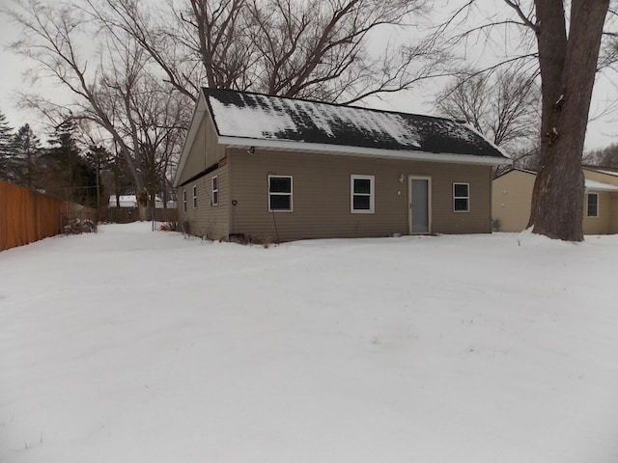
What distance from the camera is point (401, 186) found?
12.1 meters

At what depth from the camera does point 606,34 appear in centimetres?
998

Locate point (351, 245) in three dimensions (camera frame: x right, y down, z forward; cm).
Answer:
(109, 35, 941)

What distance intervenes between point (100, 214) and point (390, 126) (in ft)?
81.7

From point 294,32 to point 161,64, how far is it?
8.08 m

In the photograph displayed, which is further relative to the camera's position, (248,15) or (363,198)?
(248,15)

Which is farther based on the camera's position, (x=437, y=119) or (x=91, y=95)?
(x=91, y=95)

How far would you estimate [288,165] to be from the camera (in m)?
10.6

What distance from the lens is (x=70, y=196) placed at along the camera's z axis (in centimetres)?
2855

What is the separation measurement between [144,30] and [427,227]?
1980 centimetres

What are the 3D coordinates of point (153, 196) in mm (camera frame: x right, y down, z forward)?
(-13677, -3091, 32625)

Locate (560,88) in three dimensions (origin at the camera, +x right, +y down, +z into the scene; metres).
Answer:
(6.55, -3.73, 9.68)

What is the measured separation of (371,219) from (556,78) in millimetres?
6147

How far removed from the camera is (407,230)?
12172 mm

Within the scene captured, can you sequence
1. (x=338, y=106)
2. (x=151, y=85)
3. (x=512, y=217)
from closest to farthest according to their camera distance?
(x=338, y=106), (x=512, y=217), (x=151, y=85)

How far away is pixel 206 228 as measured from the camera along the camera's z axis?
13070 millimetres

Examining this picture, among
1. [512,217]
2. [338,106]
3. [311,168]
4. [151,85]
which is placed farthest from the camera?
[151,85]

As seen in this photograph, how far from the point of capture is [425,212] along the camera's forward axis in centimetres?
1255

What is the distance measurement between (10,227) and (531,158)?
4187cm

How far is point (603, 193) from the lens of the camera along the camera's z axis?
773 inches

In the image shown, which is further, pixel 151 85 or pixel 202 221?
pixel 151 85

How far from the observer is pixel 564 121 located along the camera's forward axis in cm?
939

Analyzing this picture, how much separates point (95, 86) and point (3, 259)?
23827 mm
